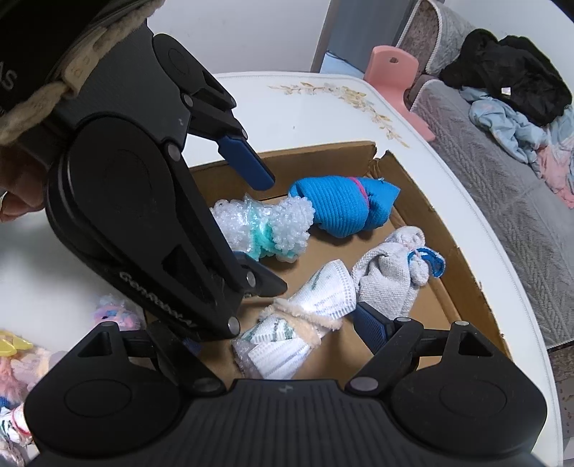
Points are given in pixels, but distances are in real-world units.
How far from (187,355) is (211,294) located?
0.082 feet

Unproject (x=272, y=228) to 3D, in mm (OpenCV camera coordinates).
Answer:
(-9, -12, 170)

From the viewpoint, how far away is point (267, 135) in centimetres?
29.3

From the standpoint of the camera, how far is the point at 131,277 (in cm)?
6.6

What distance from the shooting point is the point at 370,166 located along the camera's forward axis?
0.250 m

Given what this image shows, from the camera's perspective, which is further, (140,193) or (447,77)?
(447,77)

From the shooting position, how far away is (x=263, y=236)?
17.1cm

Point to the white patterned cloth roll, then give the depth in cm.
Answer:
[305,323], 12.9 cm

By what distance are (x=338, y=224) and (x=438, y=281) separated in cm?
11.5

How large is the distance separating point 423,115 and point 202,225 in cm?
108.8

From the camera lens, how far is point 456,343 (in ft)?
0.224

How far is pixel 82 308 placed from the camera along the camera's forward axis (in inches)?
6.45

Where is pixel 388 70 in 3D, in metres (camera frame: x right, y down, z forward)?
(0.359, -0.620, 0.738)

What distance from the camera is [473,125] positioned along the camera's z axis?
2.317 ft

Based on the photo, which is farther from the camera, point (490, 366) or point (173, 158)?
point (173, 158)

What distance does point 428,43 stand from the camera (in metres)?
0.711

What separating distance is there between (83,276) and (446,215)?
392 millimetres

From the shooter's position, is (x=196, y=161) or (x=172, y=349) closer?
(x=172, y=349)
